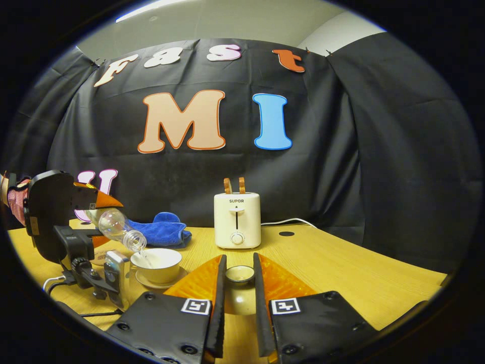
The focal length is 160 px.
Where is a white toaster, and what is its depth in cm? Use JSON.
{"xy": [236, 206], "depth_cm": 41.3}
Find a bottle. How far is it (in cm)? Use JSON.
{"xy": [108, 219], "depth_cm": 21.7}
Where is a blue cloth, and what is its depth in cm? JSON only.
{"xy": [164, 233], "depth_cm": 41.9}
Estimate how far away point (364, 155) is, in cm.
61.7
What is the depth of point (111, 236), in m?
0.21
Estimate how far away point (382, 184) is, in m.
0.52
